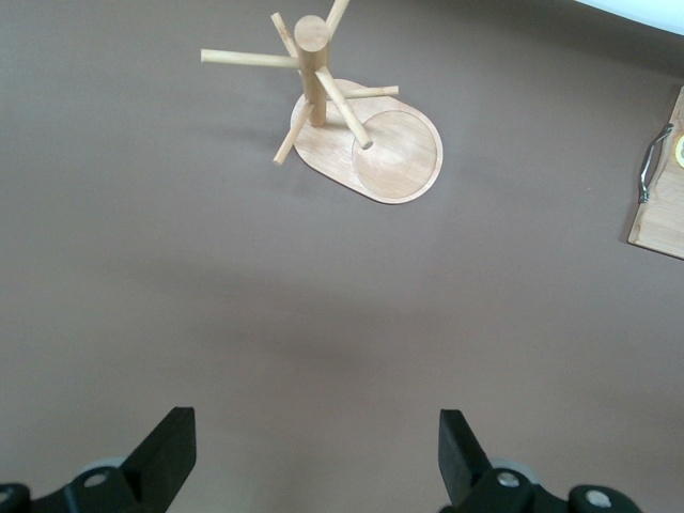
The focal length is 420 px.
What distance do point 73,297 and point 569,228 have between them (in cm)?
73.1

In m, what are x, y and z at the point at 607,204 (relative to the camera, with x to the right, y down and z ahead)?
(0.390, -0.084, 0.611)

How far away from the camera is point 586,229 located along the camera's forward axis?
24.20 inches

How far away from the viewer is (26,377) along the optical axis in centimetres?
60.2

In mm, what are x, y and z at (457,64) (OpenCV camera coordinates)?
(157, -273, 572)

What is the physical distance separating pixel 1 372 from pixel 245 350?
0.354 meters

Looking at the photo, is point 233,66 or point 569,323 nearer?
point 233,66

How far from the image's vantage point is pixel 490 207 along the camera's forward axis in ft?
1.978

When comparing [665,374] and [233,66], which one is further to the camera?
[665,374]

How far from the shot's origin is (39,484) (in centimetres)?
62.8

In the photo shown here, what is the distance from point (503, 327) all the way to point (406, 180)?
269 millimetres

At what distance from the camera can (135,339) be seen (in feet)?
1.977

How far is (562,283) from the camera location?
62.5 cm

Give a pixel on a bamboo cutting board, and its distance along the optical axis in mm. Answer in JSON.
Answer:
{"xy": [663, 204], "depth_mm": 599}

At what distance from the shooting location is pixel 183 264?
1.939ft

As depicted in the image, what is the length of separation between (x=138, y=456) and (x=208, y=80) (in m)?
0.550

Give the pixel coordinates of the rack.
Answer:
(363, 140)

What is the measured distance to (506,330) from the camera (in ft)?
2.069

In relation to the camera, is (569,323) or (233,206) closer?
(233,206)
